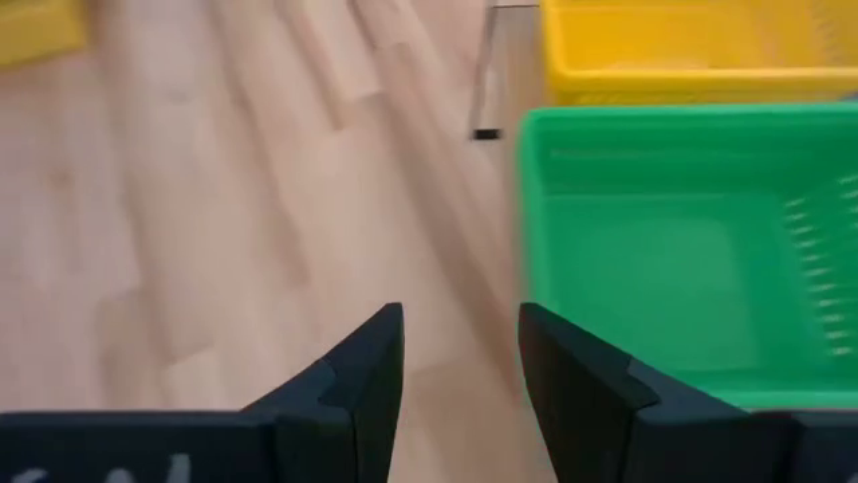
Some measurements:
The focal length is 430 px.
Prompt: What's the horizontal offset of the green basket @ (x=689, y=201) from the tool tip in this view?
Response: I'd say 137 millimetres to the right.

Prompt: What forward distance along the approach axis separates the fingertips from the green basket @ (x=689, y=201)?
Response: About 138 millimetres along the axis.

